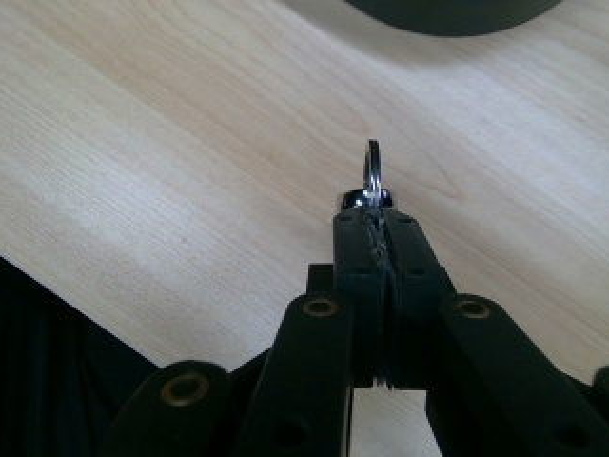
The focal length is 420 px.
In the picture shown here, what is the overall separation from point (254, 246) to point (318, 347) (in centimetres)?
11.9

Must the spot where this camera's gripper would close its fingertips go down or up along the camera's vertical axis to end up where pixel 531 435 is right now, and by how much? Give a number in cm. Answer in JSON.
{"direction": "down", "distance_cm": 1.7}

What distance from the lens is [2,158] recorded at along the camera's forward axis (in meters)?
0.19

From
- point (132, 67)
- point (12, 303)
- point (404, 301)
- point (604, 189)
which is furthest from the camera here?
point (12, 303)

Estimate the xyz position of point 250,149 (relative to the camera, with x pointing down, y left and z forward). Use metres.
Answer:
(-0.034, 0.023, 0.180)

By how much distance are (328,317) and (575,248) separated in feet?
0.47

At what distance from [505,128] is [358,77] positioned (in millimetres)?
65

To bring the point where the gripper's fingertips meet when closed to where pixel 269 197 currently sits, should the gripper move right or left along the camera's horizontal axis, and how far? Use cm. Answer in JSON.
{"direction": "left", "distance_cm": 3.3}

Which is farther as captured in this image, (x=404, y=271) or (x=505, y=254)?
(x=505, y=254)

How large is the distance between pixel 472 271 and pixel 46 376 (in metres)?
0.25

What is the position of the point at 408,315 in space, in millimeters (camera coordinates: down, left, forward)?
(17, -20, 78)

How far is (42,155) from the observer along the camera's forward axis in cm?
19.0

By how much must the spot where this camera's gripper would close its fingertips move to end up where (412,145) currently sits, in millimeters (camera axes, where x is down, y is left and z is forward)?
(-41, -28, 61)

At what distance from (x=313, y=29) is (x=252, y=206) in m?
0.08

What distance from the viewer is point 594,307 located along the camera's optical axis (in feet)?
0.54

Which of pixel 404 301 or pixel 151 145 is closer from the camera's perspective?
pixel 404 301

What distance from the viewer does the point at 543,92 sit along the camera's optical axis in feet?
0.54

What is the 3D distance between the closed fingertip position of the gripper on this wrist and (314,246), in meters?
0.07

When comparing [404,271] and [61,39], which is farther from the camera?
[61,39]

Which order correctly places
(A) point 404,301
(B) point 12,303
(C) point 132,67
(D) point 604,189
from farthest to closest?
(B) point 12,303, (C) point 132,67, (D) point 604,189, (A) point 404,301

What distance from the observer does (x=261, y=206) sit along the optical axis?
179mm

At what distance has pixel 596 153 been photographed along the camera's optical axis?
0.16 meters

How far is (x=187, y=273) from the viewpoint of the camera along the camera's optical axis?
0.600 feet

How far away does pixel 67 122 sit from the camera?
18.9 cm

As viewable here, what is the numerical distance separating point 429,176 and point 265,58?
0.283 feet

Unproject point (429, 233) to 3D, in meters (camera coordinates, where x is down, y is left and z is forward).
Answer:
(0.002, -0.053, 0.171)

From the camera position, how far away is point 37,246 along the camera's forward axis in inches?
7.48
